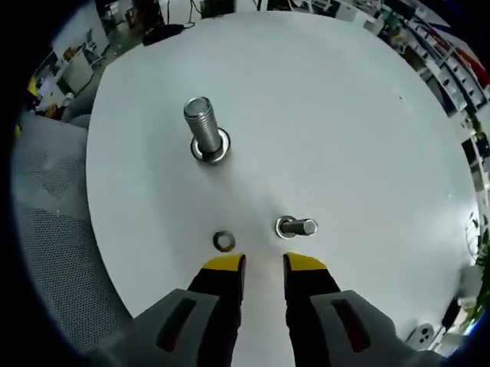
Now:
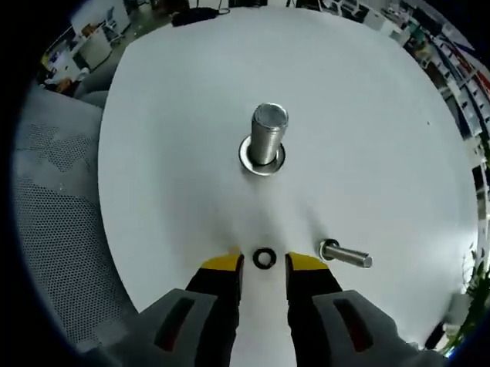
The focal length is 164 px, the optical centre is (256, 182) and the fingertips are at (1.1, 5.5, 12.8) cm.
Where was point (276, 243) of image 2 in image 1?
[237, 227]
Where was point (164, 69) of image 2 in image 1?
[139, 87]
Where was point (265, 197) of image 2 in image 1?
[220, 184]
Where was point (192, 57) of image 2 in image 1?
[163, 72]
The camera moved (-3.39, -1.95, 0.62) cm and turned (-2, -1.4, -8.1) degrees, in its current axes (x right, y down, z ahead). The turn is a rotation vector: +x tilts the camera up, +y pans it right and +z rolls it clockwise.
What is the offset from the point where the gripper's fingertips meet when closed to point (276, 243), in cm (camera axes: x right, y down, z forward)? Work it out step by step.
Match in image 1: (237, 227)
Lens distortion: small
Without the rotation = (237, 227) rotated by (2, 1.4, 8.1) degrees = (236, 218)
Disparity in x = 236 - 276 = -40 px
Pixels from centre = 236 - 256 = -20 px
Depth = (focal length × move right - pixels from centre × move ahead) / disparity = (164 × (-3.39) - (-20) × 0.62) / (-40) = (-555.96 - (-12.4)) / (-40) = -543.56 / (-40) = 13.6 cm
Right of the camera ≈ 1.8 cm
Down from the camera ≈ 5.3 cm
From the fingertips = (right, down, depth) - fingertips = (1.8, 5.3, 13.6) - (1.1, 5.5, 12.8) = (0.7, -0.2, 0.8) cm
Between the fingers? maybe
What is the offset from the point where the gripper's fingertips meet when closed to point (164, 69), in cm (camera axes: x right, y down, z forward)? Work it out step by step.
Match in image 1: (139, 87)
Lens distortion: too large to triangulate
Depth ≈ 16.8 cm
Right of the camera ≈ -13.4 cm
Down from the camera ≈ -16.6 cm
From the fingertips = (right, down, depth) - fingertips = (-13.4, -16.6, 16.8) - (1.1, 5.5, 12.8) = (-14.5, -22.1, 4.0) cm
Between the fingers? no
